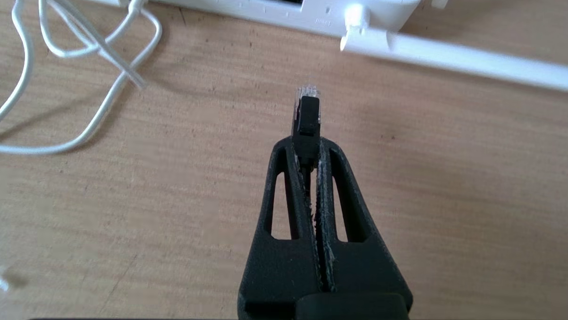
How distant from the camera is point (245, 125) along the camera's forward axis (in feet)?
0.526

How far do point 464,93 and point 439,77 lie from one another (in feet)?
0.058

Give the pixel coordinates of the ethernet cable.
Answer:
(309, 113)

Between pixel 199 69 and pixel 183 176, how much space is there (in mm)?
61

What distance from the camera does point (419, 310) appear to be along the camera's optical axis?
143 millimetres

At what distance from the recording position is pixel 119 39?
0.166 m

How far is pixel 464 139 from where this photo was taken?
178 mm

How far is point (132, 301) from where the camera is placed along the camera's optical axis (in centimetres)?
12.7

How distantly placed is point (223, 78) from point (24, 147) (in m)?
0.100

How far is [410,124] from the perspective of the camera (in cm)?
17.6

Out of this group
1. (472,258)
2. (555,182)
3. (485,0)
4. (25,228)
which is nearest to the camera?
(25,228)

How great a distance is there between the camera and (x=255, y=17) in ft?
0.590

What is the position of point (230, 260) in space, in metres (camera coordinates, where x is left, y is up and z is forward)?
(0.024, -0.045, 0.138)

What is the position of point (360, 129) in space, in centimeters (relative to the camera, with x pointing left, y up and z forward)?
(-4.1, 1.6, 17.0)

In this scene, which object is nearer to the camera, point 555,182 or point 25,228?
point 25,228

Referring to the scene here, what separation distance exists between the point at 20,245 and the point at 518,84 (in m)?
0.285

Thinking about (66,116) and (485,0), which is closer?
(66,116)

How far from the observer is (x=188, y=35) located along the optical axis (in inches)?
6.84
